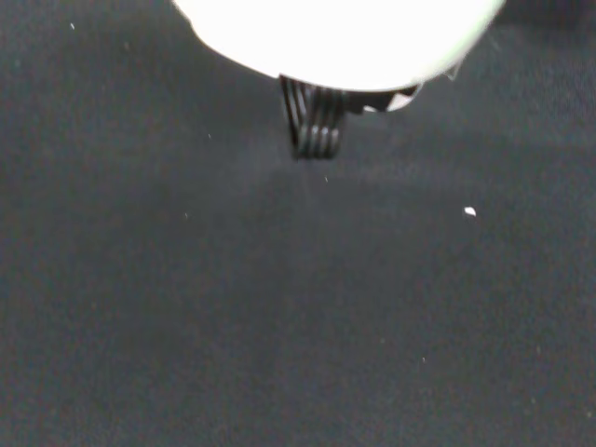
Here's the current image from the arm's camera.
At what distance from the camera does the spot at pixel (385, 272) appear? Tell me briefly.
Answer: Somewhere near 20.8 cm.
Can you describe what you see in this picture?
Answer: A dark, nearly empty surface with a few small pale specks lies below a white rounded part with ridged black fingers at the top of the view.
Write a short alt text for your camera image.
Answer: A robot's gripper above a bare dark surface dotted with small light specks.
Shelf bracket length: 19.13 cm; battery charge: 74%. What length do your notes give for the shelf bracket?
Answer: 19.13 cm
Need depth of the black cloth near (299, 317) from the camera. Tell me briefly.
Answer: 20.6 cm from the camera.
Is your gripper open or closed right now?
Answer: It looks closed.
